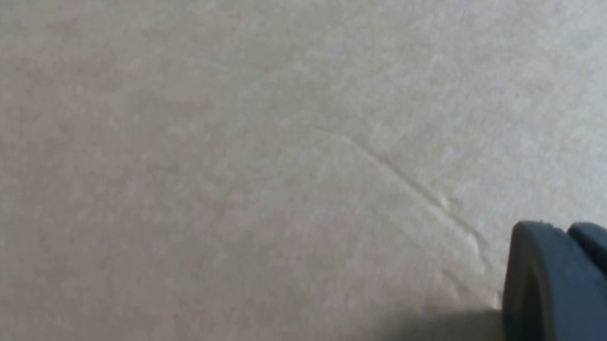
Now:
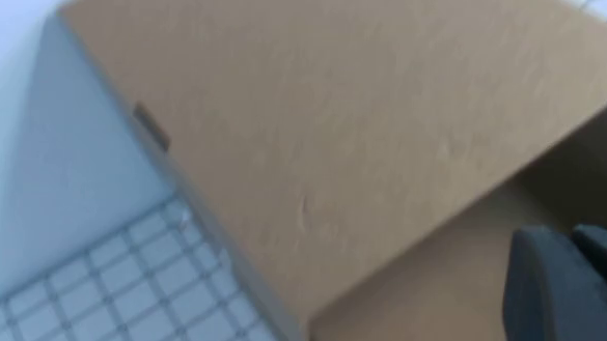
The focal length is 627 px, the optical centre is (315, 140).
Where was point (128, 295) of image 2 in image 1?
out of view
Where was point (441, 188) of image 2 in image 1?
out of view
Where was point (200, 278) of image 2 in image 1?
out of view
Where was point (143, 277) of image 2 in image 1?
out of view
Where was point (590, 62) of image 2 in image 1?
out of view
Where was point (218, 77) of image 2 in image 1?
out of view
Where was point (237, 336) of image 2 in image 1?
out of view
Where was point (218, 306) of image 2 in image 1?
out of view
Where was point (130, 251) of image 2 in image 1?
out of view
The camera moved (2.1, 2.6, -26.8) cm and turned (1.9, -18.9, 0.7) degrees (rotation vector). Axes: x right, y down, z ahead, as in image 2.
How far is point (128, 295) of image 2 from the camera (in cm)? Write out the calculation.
Match in image 1: out of view, so can't triangulate
Estimated depth ≈ 66.2 cm
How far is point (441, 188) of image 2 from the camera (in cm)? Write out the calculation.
Match in image 1: out of view, so can't triangulate
Estimated depth ≈ 35.4 cm
